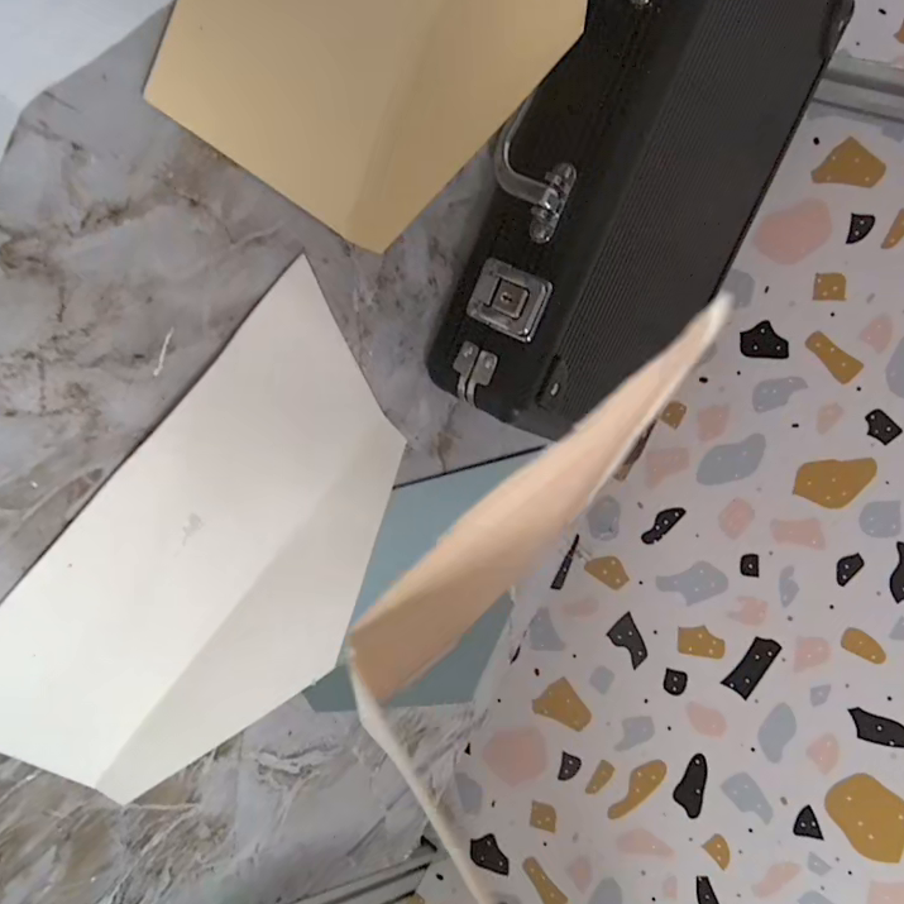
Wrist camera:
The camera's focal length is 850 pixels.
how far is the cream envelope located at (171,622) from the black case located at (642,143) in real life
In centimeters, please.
29.6 cm

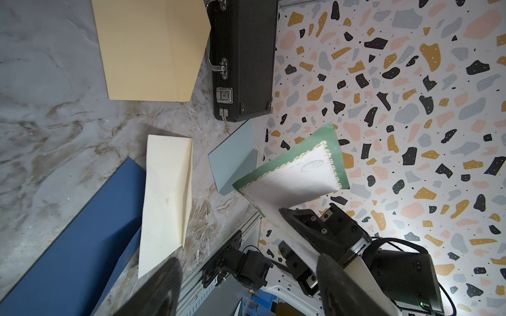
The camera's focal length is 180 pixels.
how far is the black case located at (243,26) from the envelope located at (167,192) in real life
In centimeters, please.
31.5 cm

